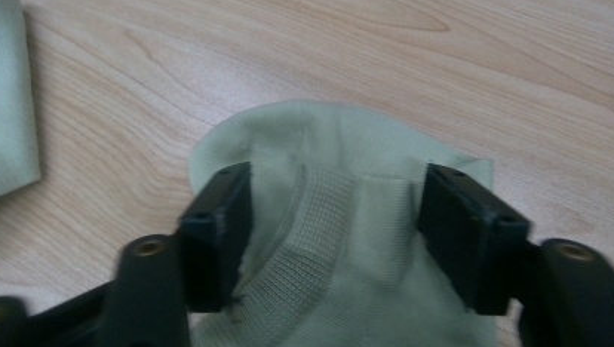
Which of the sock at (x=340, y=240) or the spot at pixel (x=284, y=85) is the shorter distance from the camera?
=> the sock at (x=340, y=240)
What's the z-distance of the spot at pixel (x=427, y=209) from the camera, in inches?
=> Roughly 3.4 inches.
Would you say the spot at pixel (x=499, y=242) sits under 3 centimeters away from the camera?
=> No
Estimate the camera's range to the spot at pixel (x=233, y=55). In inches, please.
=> Somewhere near 5.2 inches.
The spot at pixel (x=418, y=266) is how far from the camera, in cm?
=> That's 8.8 centimeters.
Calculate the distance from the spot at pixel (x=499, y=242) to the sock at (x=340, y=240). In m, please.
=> Just about 0.038 meters.
